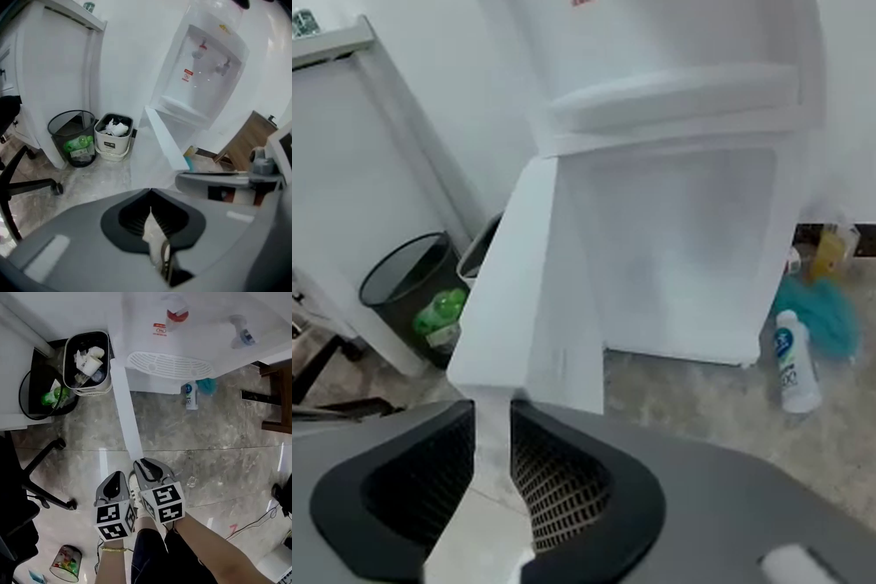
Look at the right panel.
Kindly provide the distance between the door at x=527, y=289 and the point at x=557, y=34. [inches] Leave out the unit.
9.8
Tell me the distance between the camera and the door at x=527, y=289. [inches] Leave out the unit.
5.6
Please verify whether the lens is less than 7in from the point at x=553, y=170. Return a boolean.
False
